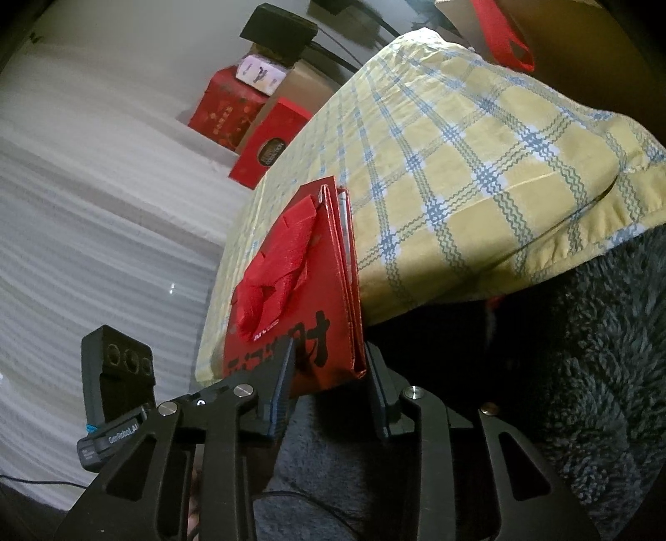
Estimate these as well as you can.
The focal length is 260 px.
Operator: Tell me how far it is between the red bag at <316, 291> and the cardboard box at <300, 83>. Roughly is fine.
Robot: ~0.76 m
Operator: Let me know the depth of the spot at pixel <311, 123>. Roughly is fine.
Robot: ~0.39 m
Operator: Which is at less depth: the cardboard box at <300, 83> or the pillow at <458, 167>?
Robot: The pillow
Operator: What distance separates the spot at pixel <326, 467> from the spot at pixel <320, 323>? Roughly is fine.
Robot: ~0.11 m
Operator: Nearer to camera: the spot at pixel <510, 163>, or the red bag at <316, 291>?
Robot: The spot at pixel <510, 163>
Operator: Depth estimate for the spot at pixel <320, 323>, please. Roughly is fine.
Robot: ~0.12 m
Operator: What depth would a depth sensor at the camera report for the spot at pixel <255, 207>? Roughly is fine.
Robot: ~0.46 m
